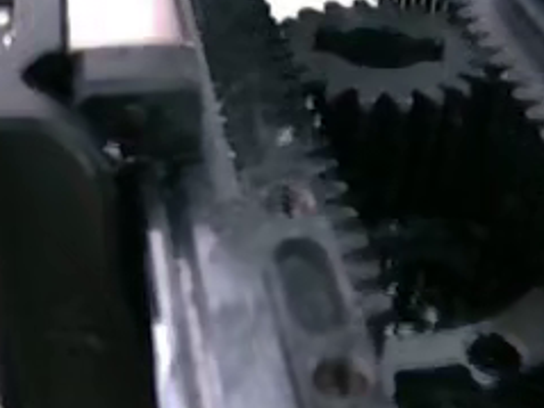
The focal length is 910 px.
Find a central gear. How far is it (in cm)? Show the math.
Position in the image: (397, 83)
Edge pixels: (385, 6), (400, 218)
Span in the image = √((400 − 385)² + (218 − 6)²) = 213 px
Actual span ≈ 1.8 cm
Depth = focal length × actual span ÷ span in the image = 910 × 1.8 ÷ 213 = 7.7 cm
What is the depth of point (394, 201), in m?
0.07
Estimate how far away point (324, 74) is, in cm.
7.2
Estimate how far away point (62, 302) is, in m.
0.06
